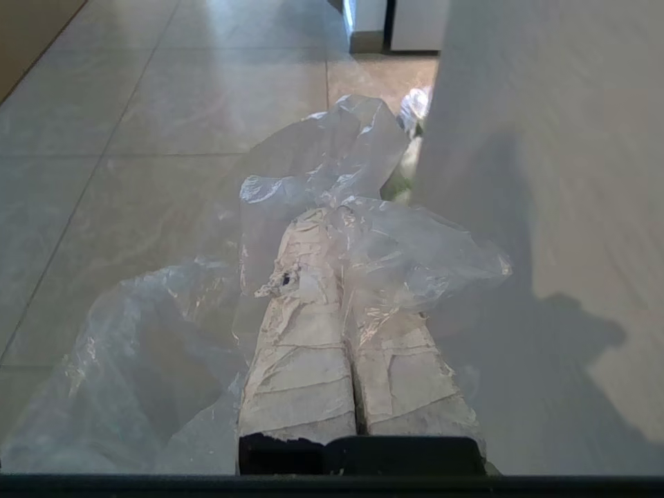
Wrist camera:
From where the picture was taken, the spot at pixel (344, 79) is about 1.43 metres away.
From where the picture was taken, the spot at pixel (41, 64) is about 1.46 metres away.
From where the picture was taken, the spot at pixel (421, 38) is about 1.50 metres away.
